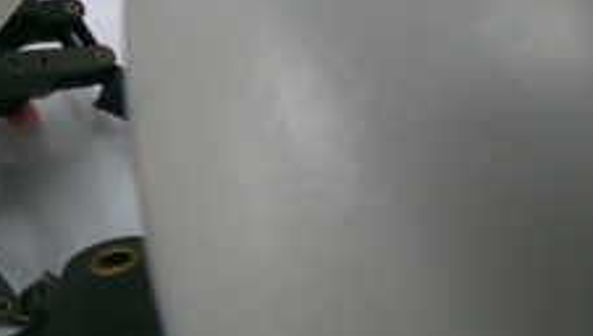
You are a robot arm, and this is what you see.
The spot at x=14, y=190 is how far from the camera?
About 27cm.

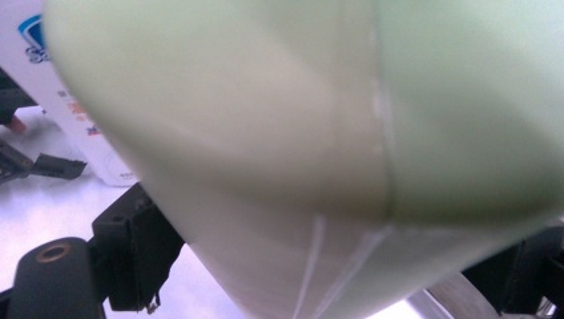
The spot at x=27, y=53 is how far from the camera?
About 20cm.

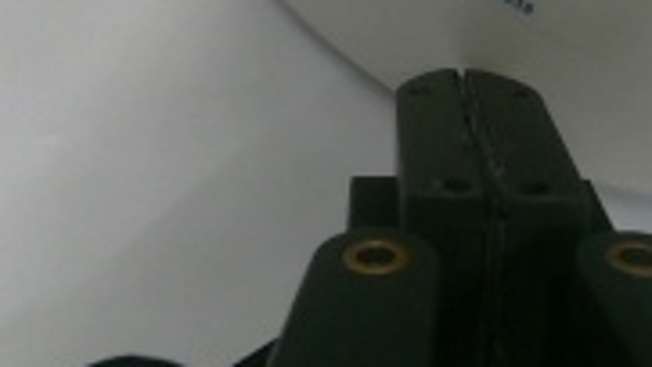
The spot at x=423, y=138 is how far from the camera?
About 9cm.

